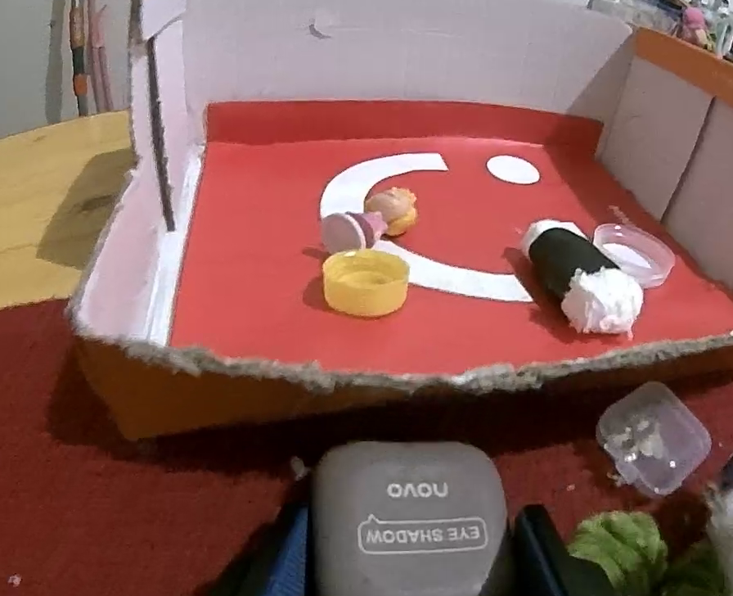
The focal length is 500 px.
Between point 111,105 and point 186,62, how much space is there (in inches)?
41.98

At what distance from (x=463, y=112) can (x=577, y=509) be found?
0.25 meters

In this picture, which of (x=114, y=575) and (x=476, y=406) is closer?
(x=114, y=575)

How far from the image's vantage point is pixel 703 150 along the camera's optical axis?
0.751 feet

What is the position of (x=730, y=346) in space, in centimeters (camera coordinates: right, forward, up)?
(10.8, 12.2, -1.0)

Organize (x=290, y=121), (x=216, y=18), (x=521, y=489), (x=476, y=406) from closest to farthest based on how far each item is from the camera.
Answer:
(x=521, y=489) → (x=476, y=406) → (x=216, y=18) → (x=290, y=121)

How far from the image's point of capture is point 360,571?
0.10m

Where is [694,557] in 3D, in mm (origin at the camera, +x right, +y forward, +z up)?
(86, 98, -65)

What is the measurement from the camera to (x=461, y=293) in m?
0.19

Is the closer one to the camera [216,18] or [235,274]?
[235,274]

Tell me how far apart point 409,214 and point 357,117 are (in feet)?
0.35

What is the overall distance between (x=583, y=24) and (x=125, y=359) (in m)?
0.31

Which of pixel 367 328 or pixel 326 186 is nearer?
pixel 367 328

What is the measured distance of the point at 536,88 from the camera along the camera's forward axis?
0.29 metres

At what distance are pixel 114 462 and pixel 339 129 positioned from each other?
22.4 centimetres

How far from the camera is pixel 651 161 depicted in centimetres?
27.3

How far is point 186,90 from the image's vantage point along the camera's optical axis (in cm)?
25.6

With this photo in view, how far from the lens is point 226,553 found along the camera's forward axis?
0.11 meters

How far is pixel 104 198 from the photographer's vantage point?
0.25 metres

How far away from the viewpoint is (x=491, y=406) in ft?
0.51

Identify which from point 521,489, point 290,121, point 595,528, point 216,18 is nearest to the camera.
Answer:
point 595,528

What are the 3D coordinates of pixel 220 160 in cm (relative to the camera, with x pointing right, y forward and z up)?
(-8.2, 26.9, 7.9)

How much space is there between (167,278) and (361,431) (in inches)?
3.92
